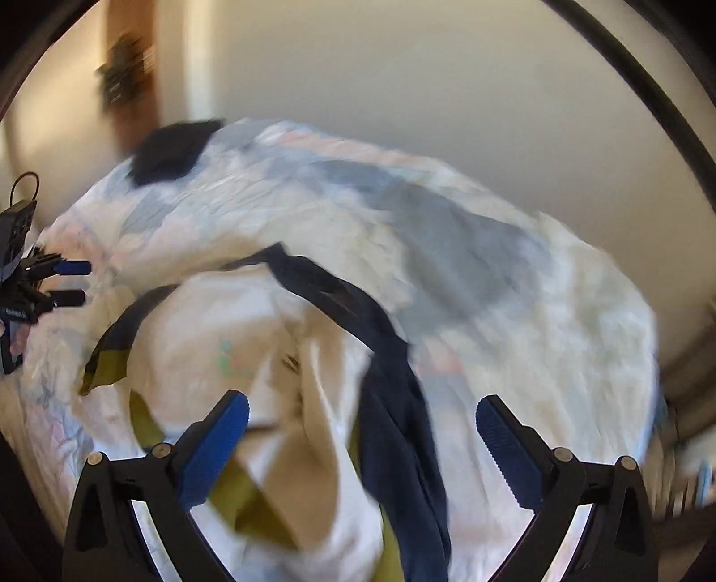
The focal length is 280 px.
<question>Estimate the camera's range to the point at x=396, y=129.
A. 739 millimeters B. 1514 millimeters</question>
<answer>A.</answer>
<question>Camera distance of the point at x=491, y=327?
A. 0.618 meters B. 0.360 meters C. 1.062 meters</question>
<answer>B.</answer>
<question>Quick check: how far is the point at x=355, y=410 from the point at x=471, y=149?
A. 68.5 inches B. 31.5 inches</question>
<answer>B.</answer>
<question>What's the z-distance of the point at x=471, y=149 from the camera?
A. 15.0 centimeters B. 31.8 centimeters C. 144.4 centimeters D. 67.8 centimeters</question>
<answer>D.</answer>
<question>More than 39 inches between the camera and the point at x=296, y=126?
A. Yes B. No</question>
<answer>B.</answer>
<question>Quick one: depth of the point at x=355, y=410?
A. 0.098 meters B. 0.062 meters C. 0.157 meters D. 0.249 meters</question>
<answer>D.</answer>
